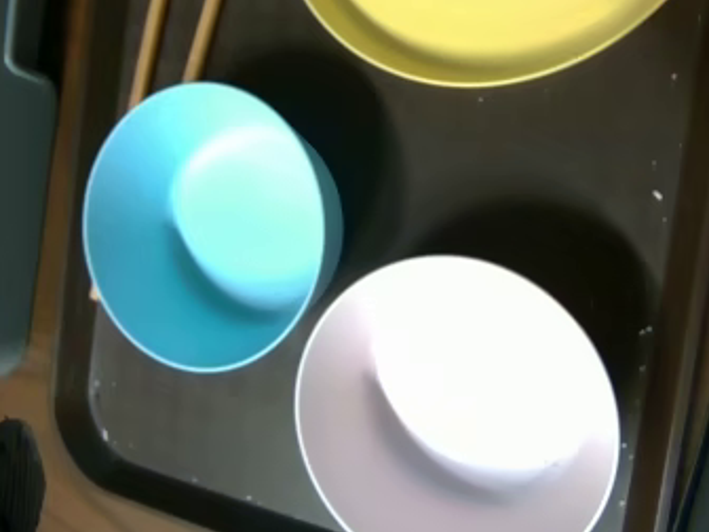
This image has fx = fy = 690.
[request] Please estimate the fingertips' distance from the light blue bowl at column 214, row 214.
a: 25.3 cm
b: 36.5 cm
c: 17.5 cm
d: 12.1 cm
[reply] a
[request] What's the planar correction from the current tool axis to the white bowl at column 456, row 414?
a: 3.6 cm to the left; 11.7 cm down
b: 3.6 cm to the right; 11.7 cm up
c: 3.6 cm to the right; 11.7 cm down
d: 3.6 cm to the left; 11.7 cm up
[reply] c
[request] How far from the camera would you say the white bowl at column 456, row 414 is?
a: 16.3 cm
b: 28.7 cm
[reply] b
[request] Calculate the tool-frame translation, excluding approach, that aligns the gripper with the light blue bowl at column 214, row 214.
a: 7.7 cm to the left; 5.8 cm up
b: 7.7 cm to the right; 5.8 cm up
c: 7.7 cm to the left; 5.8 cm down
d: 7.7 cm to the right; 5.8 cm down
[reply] c
